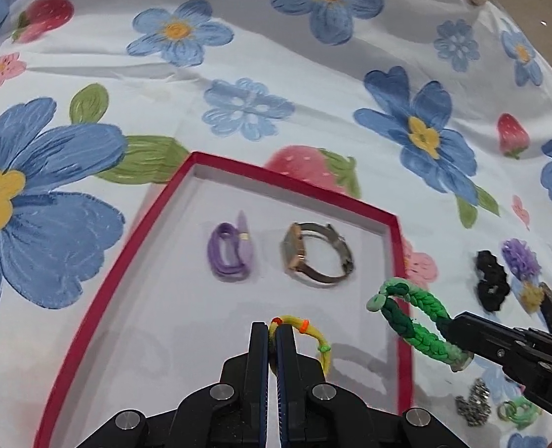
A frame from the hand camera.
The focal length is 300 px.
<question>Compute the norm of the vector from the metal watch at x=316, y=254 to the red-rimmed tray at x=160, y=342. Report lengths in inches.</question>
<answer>I'd say 5.9 in.</answer>
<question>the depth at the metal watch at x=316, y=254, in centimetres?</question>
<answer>26.5 cm or so.</answer>
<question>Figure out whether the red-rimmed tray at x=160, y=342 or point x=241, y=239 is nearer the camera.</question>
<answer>the red-rimmed tray at x=160, y=342</answer>
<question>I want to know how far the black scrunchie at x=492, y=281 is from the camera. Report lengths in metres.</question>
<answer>0.285 m from the camera.</answer>
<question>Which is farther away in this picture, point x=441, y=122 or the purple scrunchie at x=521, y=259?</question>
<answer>I'd go with point x=441, y=122.</answer>
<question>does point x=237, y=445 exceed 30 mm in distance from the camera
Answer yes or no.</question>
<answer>yes</answer>
